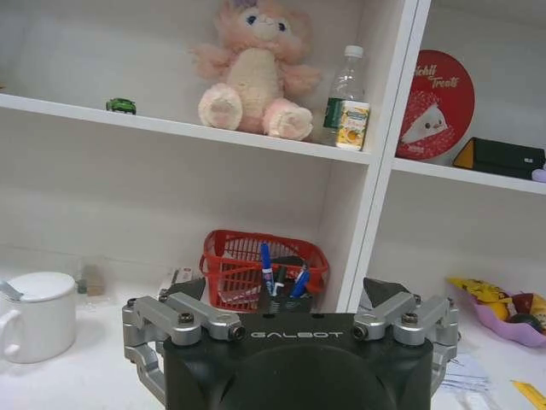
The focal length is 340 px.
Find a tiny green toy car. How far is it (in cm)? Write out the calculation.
Location: (120, 104)
Edges: (106, 103), (135, 107)
Size in the image = sqrt((135 - 106)^2 + (107 - 103)^2) = 29 px
Actual size ≈ 5.4 cm
Depth = focal length * actual size / size in the image = 340 * 5.4 / 29 = 63.3 cm
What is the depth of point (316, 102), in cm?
73.6
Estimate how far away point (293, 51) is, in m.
0.63
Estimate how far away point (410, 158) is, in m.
0.70
